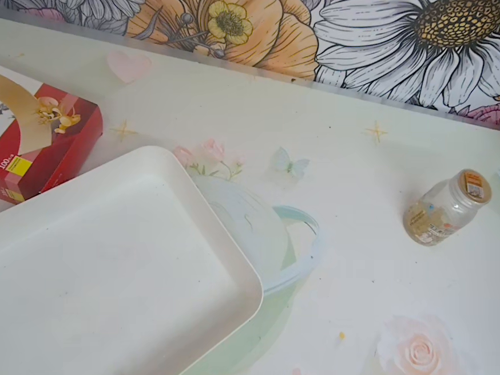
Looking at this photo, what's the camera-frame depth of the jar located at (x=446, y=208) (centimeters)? The jar located at (x=446, y=208) sits about 41.2 cm away.
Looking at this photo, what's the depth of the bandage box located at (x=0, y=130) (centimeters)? The bandage box located at (x=0, y=130) sits about 34.5 cm away.
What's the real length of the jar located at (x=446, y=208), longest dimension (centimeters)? Looks like 10.3 cm.
